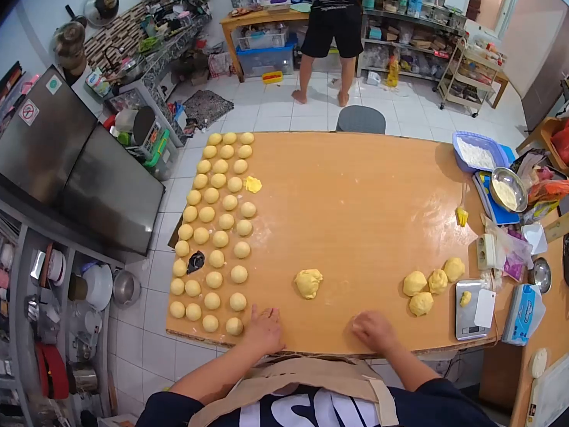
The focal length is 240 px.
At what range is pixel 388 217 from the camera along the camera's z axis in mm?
658

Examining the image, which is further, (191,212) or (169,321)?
(191,212)

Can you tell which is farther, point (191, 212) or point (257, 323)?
point (191, 212)

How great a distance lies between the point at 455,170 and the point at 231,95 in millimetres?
2127

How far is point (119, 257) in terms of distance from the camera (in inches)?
54.25

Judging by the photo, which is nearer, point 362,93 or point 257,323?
point 257,323

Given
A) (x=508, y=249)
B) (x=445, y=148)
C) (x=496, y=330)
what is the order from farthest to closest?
(x=445, y=148)
(x=508, y=249)
(x=496, y=330)

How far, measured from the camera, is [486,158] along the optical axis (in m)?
0.635

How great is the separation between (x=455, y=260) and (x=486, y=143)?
54.0 centimetres

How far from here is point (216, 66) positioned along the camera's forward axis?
2.123 meters

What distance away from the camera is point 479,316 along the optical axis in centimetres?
45.5

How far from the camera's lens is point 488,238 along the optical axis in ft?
1.693

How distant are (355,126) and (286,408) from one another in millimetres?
1260

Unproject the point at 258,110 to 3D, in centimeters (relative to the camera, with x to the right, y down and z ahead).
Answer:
(-23.9, -90.3, 194.2)

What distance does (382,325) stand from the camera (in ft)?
1.548

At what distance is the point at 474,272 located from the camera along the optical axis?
1.727 ft

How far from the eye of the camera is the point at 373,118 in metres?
1.179

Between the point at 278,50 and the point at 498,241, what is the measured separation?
2260 millimetres

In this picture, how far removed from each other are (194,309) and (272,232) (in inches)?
12.66

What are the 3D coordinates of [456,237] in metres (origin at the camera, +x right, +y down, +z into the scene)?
(0.521, 0.068, 0.582)

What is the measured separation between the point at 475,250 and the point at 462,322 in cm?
23.2

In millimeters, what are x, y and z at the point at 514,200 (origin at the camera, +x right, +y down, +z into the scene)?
(770, -60, 516)

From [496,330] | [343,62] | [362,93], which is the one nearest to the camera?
[496,330]
